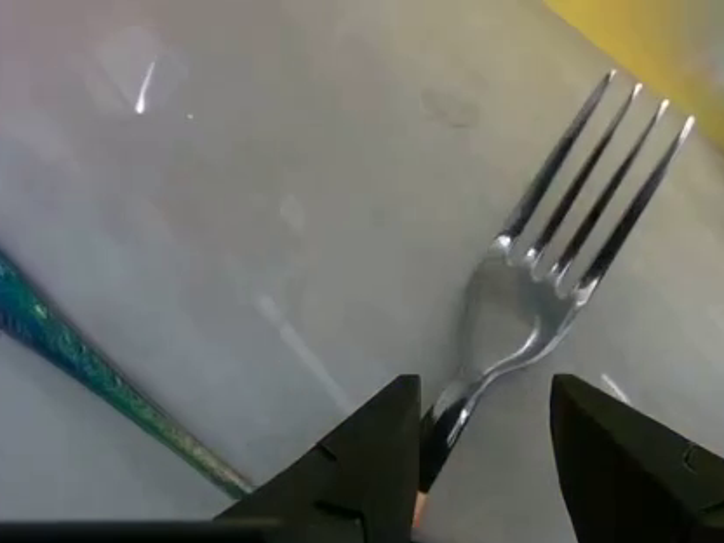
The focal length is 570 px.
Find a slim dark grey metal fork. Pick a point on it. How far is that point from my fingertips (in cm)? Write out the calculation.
Where the fingertips would meet: pixel (504, 408), depth ≈ 10.9 cm
Slim dark grey metal fork: pixel (526, 301), depth ≈ 12.1 cm
Forward = object depth − fingertip depth = 12.1 − 10.9 = 1.2 cm
Right of the fingertips ≈ 0.6 cm
Down from the fingertips ≈ -2.1 cm
Total distance = √(forward² + right² + down²) = √(1.2² + 0.6² + (-2.1)²) = 2.5 cm
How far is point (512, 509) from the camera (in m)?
0.114
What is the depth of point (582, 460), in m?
0.093
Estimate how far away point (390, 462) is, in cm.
7.2
